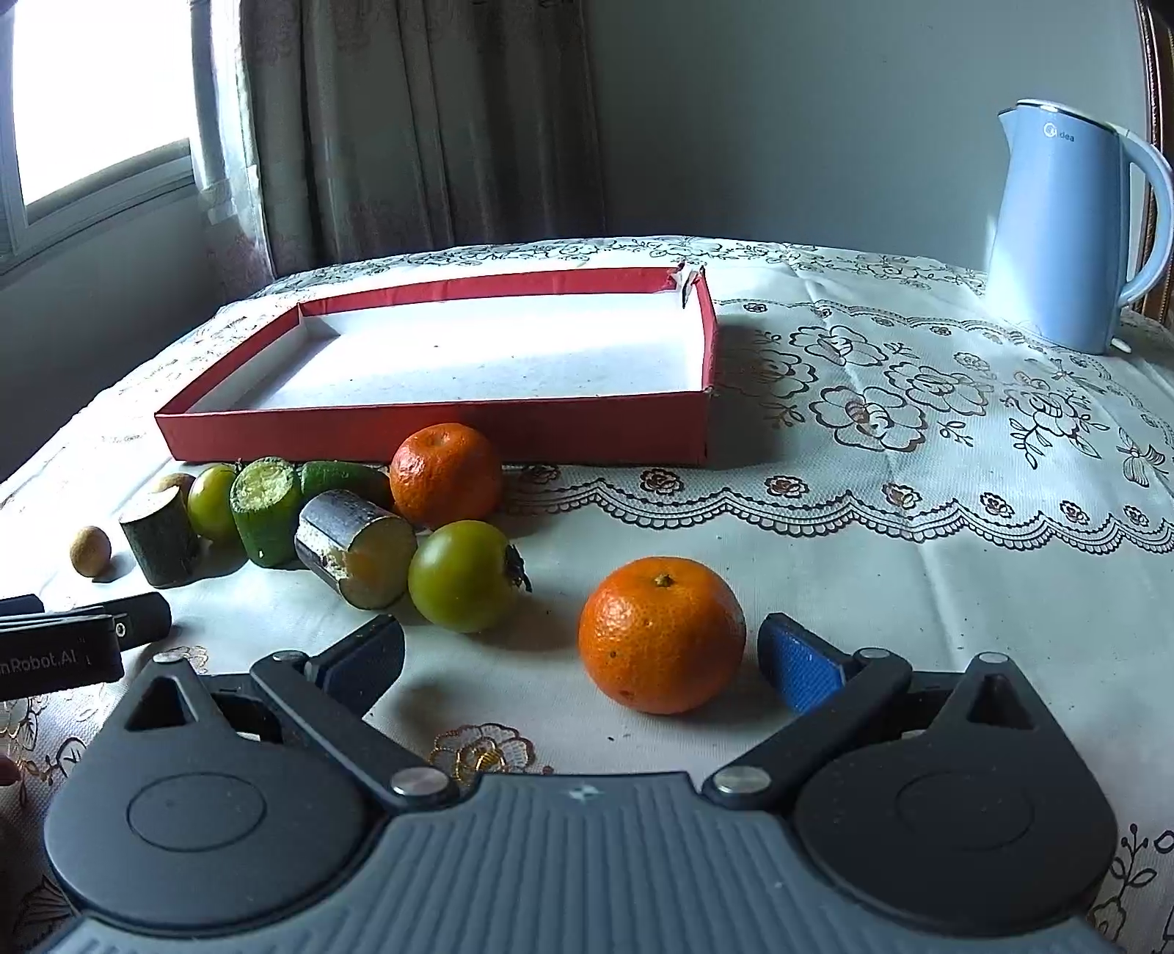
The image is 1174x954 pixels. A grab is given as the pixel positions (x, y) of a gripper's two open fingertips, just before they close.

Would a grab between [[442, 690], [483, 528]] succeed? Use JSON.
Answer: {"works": true}

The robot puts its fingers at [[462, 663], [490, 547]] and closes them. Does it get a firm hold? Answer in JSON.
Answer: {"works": true}

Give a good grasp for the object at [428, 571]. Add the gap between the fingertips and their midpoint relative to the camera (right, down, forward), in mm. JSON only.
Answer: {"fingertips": [[459, 660], [526, 558]], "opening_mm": 45, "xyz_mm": [-27, 37, 168]}

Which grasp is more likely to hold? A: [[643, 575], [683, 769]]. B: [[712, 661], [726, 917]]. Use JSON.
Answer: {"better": "A", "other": "finger_hits_object"}

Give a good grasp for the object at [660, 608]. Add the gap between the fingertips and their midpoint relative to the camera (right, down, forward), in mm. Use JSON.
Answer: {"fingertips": [[550, 664], [768, 648]], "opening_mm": 62, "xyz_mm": [22, 47, 147]}

